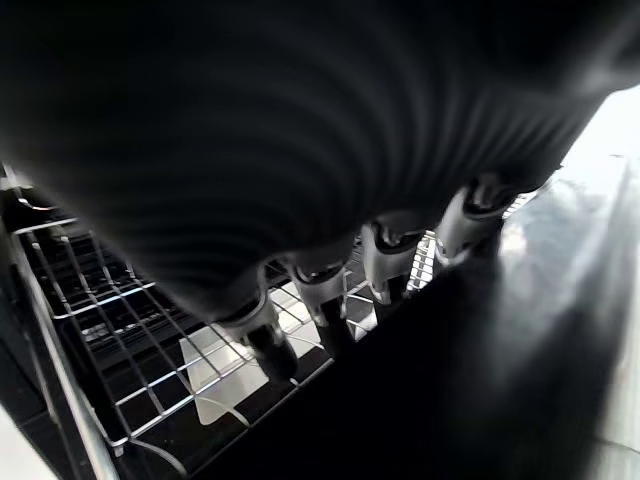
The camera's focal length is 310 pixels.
Q: camera to the point at 544,420 distance pls
A: Approx. 93 mm.
Q: Compare the depth of the point at 95,75 and the point at 468,430; which is closer to the camera?
A: The point at 95,75.
Q: I want to know how far the point at 416,230 is from the camera.
A: Approx. 96 mm.
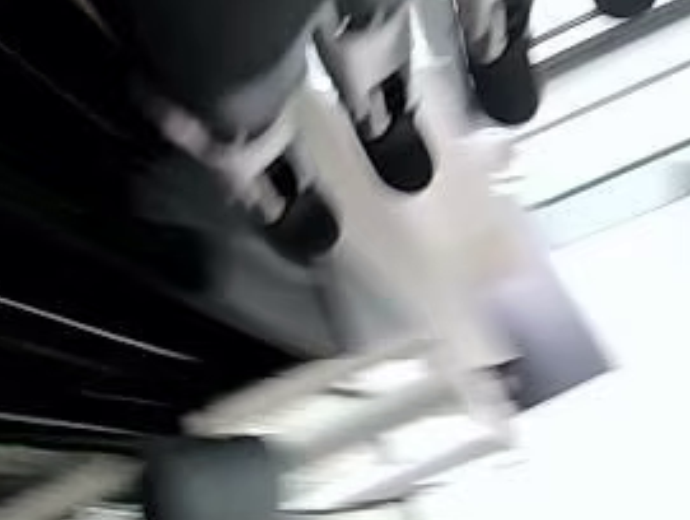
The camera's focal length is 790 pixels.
Q: camera to the point at 431,1 distance pls
A: Approx. 119 mm.
Q: Compare the depth of the point at 151,154 and the point at 161,228; which is closer to the camera?
A: The point at 151,154.
Q: I want to know how far the point at 291,59 is from the camera.
A: Approx. 101 mm.
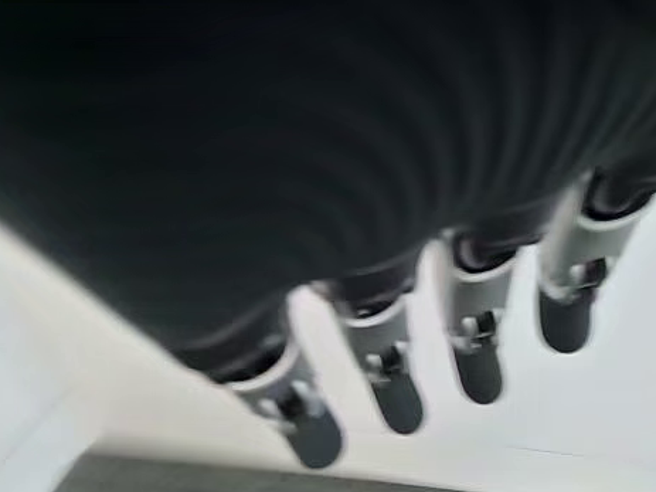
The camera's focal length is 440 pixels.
Q: camera to the point at 537,189 distance pls
A: Approx. 67 mm.
Q: Compare the depth of the point at 259,430 and the point at 495,51; which is closer to the camera?
A: The point at 495,51.
Q: I want to know how far the point at 393,231 is from the camera.
A: Approx. 65 mm.
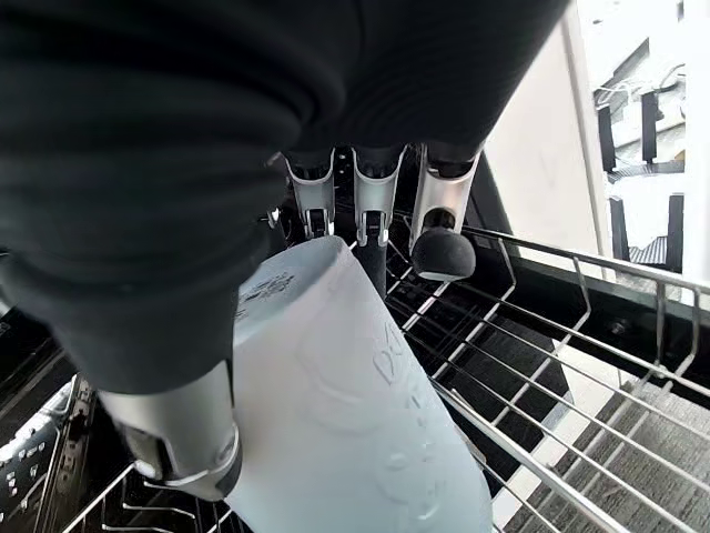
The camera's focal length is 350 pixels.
Q: camera to the point at 430,263 distance pls
A: Approx. 131 mm.
Q: Compare the depth of the point at 447,153 and the point at 162,402; which is closer to the camera?
A: The point at 162,402.
Q: I want to know how far the point at 452,445 is from the camera.
A: Approx. 130 mm.
